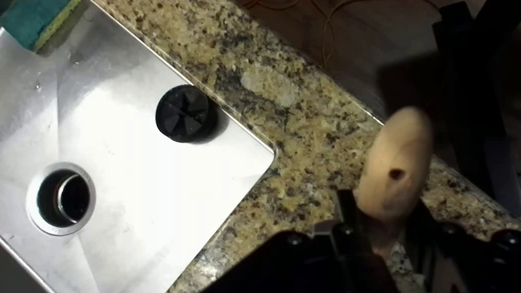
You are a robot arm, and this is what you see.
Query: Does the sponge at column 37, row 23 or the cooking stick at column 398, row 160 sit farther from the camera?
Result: sponge
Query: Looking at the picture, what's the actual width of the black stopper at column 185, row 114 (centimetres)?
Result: 8.7
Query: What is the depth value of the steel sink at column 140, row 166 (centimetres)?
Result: 55.4
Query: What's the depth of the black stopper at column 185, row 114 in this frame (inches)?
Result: 20.3
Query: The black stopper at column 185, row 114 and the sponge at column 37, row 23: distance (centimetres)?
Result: 28.0
